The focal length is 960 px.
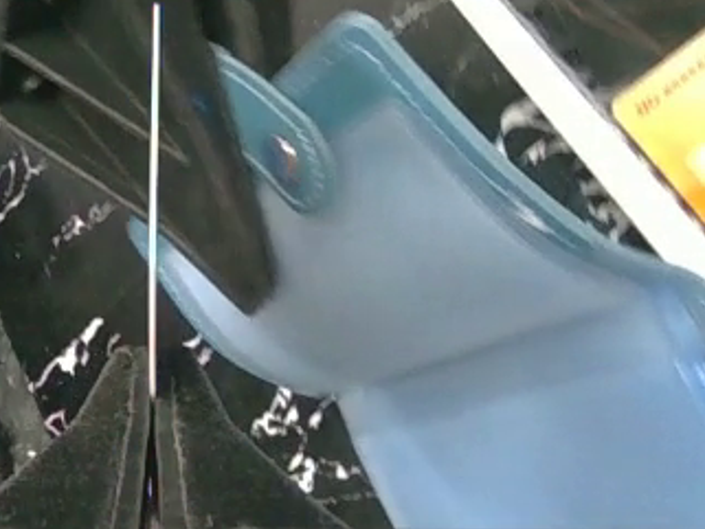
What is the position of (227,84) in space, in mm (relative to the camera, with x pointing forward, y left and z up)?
(187, 25, 36)

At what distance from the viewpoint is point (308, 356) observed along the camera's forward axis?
0.702 ft

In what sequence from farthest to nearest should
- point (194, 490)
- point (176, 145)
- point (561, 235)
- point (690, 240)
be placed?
point (690, 240)
point (176, 145)
point (561, 235)
point (194, 490)

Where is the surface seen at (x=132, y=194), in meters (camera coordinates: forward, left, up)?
(0.211, 0.050, 0.016)

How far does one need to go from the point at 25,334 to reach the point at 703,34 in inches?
10.31

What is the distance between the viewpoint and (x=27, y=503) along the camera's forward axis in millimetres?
81

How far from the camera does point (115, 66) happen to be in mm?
194

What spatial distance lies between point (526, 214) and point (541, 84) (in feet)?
0.261

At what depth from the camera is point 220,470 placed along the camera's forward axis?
0.306 feet

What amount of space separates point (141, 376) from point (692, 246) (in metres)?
0.138

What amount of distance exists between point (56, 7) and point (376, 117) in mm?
71

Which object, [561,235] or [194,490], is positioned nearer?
[194,490]

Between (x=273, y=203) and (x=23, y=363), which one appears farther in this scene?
(x=23, y=363)

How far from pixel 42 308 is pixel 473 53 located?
0.631ft

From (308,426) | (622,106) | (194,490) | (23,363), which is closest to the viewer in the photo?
(194,490)

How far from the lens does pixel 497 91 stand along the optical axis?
29.4 cm

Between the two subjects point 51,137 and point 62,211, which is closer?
point 51,137

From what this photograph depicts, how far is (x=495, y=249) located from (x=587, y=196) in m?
0.105

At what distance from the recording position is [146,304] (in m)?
0.343

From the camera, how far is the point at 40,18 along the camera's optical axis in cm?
18.9

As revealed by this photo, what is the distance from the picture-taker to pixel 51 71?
19.2cm

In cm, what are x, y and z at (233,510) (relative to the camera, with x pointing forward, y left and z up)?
(8.3, 1.1, -2.2)

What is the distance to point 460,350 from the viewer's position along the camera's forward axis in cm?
19.7
